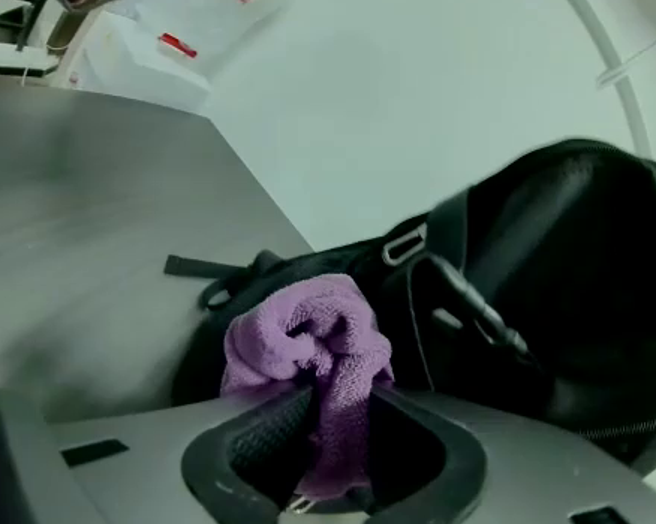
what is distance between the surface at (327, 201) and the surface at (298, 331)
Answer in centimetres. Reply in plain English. Approximately 62.0 cm.
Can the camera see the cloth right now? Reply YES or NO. YES
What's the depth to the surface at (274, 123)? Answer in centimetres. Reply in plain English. 60.9 cm.
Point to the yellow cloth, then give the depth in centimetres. I can't spot any yellow cloth.
